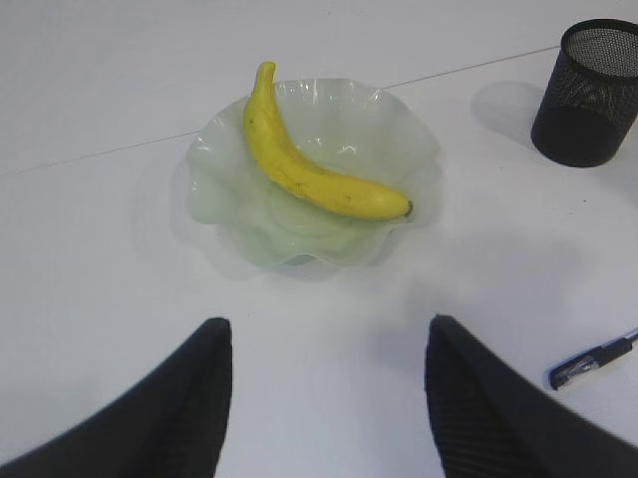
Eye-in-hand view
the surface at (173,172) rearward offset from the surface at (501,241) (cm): 7.7
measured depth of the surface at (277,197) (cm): 45.9
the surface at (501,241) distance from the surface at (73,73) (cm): 53.6
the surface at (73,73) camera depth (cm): 61.0
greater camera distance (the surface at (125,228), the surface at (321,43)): surface at (321,43)
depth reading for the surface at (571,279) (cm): 39.4
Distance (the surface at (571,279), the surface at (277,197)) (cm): 25.8
